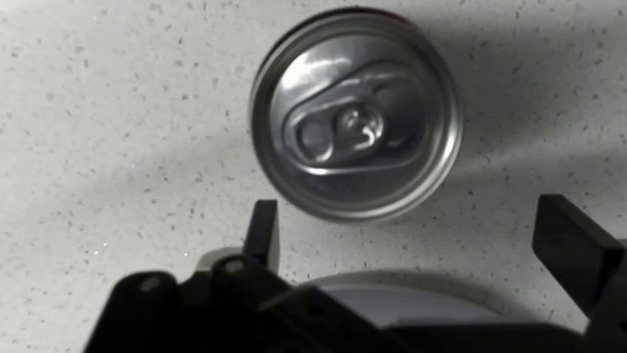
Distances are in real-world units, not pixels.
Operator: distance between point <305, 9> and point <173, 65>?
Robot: 0.065 m
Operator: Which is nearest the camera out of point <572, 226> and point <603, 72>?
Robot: Point <572, 226>
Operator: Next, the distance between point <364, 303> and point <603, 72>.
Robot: 0.160 m
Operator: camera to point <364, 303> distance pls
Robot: 0.254 m
